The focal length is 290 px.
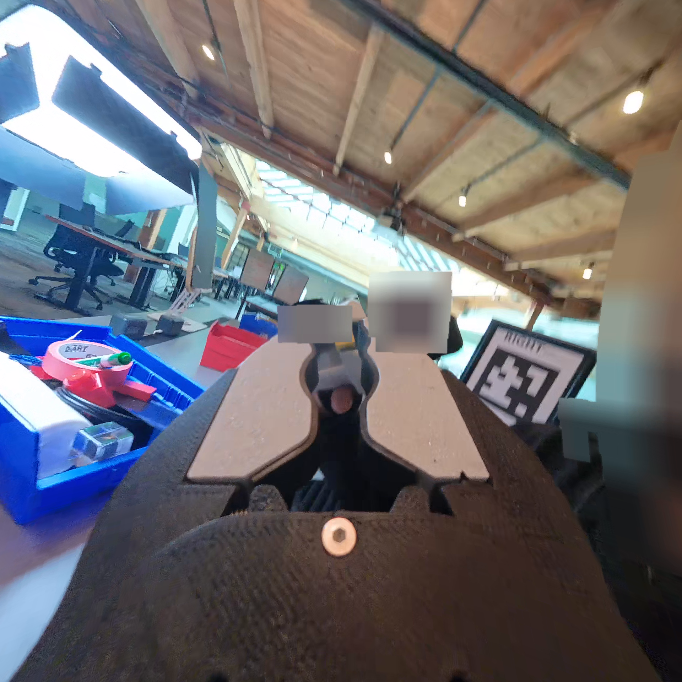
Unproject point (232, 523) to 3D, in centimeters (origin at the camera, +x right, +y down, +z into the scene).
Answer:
(-2.0, 3.3, 5.1)

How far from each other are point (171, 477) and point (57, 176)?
73.3 cm

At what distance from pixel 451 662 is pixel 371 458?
0.121ft

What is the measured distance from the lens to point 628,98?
6.813 feet

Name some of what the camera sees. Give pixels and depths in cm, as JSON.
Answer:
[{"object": "blue bin", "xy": [92, 480], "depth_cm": 29.1}, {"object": "grey table", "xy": [177, 348], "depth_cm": 85.7}, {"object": "framed black-and-white marker board", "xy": [524, 376], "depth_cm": 69.6}, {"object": "red bin", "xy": [228, 348], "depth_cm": 81.2}, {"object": "green marker", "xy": [116, 358], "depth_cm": 37.9}]

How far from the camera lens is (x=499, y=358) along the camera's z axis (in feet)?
2.450

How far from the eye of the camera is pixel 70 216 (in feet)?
9.328

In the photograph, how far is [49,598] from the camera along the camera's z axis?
0.738 feet

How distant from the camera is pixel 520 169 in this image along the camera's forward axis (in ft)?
11.021

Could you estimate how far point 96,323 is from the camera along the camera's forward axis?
77.5cm

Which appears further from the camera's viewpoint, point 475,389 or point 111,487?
point 475,389

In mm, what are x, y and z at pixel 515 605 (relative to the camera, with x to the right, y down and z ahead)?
(26, 39, 43)

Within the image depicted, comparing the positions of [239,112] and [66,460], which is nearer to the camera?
[66,460]

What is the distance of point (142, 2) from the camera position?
2942 millimetres

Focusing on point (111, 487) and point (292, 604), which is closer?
point (292, 604)

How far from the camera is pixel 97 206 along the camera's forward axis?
4316 millimetres

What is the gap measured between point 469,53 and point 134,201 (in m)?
3.135

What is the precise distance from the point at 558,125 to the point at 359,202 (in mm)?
3200
